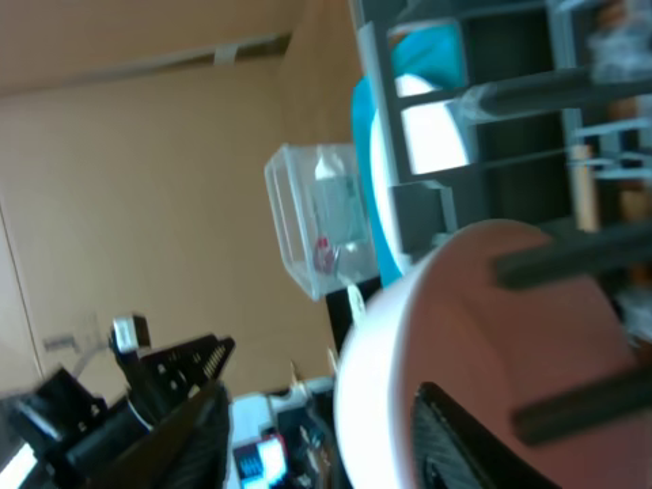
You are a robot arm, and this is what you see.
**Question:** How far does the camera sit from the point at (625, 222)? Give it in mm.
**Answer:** Roughly 189 millimetres from the viewpoint.

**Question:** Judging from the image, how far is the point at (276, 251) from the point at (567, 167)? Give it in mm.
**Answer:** Roughly 960 millimetres in a straight line.

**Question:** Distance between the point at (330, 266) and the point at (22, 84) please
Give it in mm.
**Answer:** Just about 827 millimetres.

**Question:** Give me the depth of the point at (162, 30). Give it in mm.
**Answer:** 712 millimetres or so.

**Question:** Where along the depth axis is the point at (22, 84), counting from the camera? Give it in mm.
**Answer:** It's 897 millimetres away.

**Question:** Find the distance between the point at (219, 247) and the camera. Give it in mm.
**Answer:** About 1112 millimetres from the camera.

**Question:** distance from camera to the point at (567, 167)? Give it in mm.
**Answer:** Close to 206 millimetres.

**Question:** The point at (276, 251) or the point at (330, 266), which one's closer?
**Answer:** I'd say the point at (330, 266).

